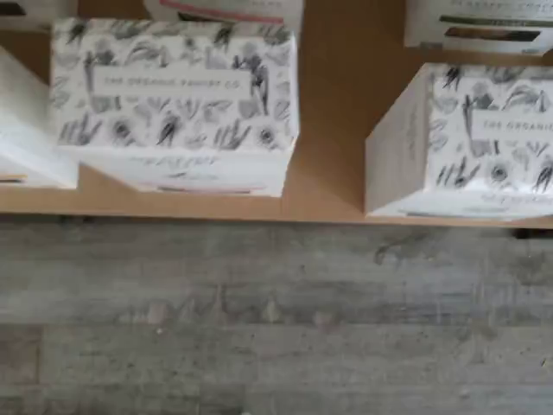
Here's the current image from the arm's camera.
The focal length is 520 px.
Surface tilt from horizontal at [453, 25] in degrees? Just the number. 87
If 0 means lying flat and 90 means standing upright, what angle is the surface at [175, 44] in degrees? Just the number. 4
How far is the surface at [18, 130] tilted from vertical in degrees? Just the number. 3
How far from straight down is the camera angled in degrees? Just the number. 4
